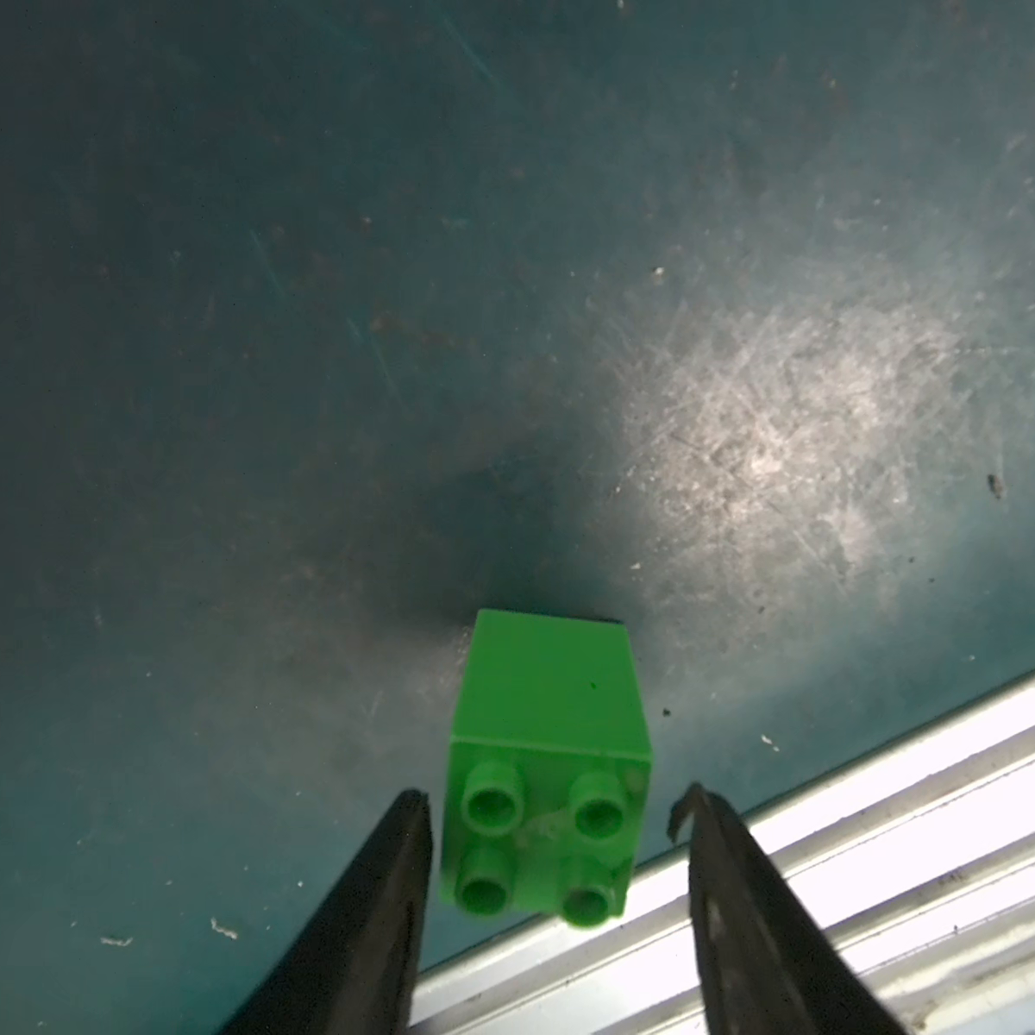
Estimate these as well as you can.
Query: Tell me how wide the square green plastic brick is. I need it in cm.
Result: 2.9 cm
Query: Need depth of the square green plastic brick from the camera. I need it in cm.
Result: 8.3 cm
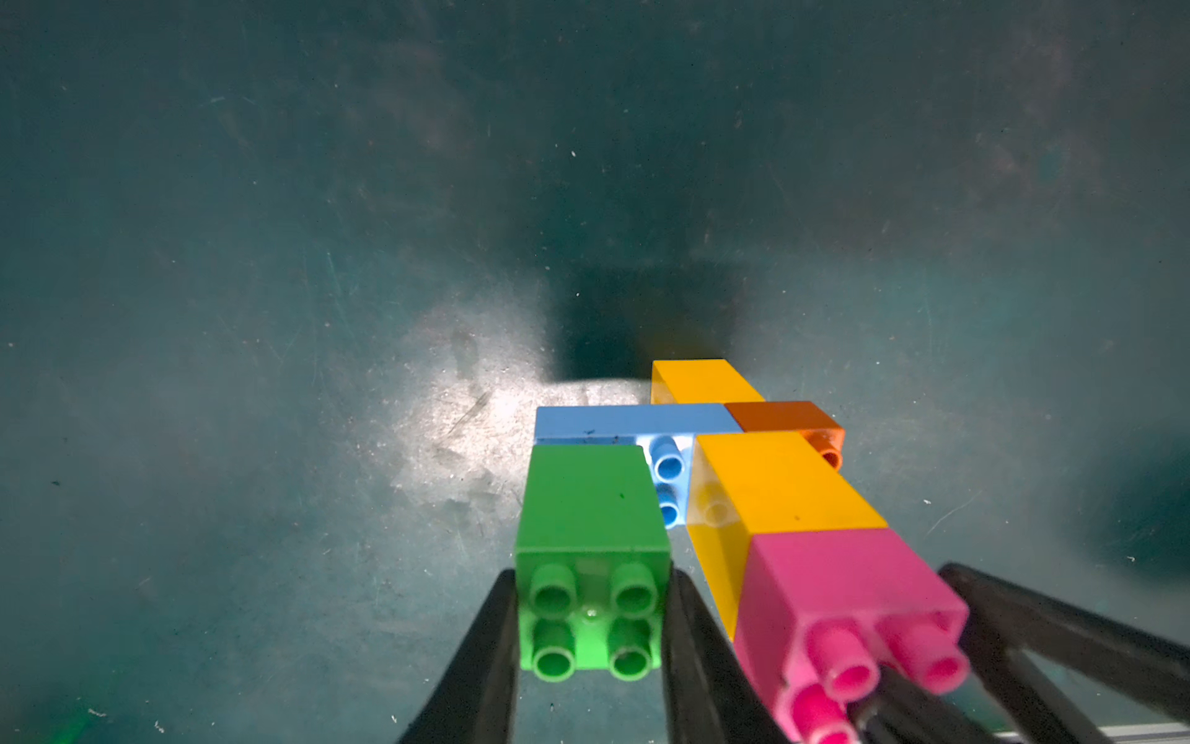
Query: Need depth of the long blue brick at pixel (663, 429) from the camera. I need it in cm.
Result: 12.3 cm
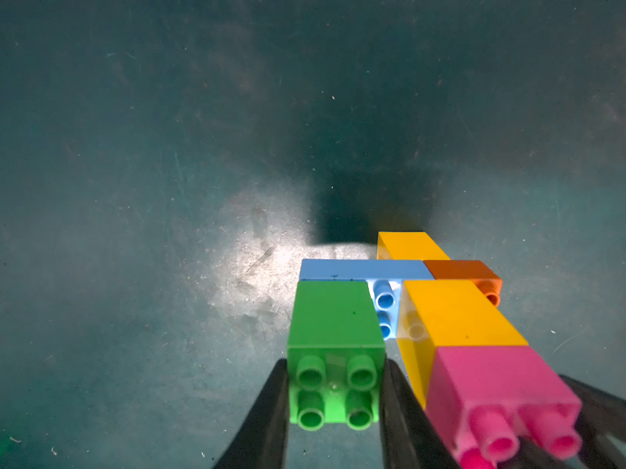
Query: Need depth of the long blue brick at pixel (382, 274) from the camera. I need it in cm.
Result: 12.1 cm
